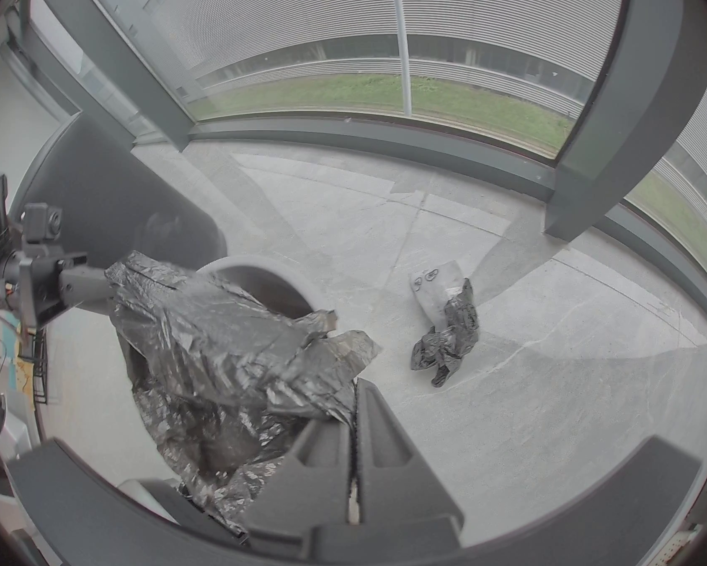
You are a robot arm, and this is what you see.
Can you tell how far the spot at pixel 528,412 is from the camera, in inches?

10.9 in.

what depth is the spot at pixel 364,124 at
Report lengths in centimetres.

46.8 cm.

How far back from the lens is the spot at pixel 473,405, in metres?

0.305 m.

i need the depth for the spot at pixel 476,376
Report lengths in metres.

0.317 m.

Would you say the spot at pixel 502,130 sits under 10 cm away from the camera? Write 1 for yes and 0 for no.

0

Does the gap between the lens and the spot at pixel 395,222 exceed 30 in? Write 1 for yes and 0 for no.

0

